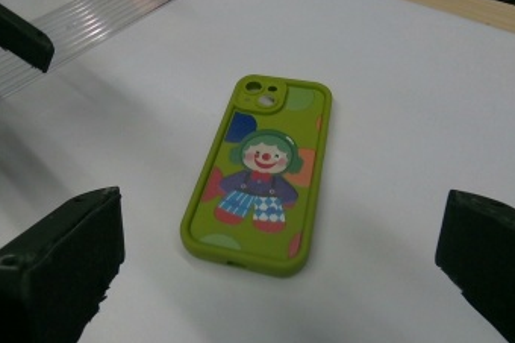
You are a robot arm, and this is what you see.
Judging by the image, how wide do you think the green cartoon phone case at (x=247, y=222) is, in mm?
75 millimeters

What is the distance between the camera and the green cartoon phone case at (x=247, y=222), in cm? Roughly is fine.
19 centimeters

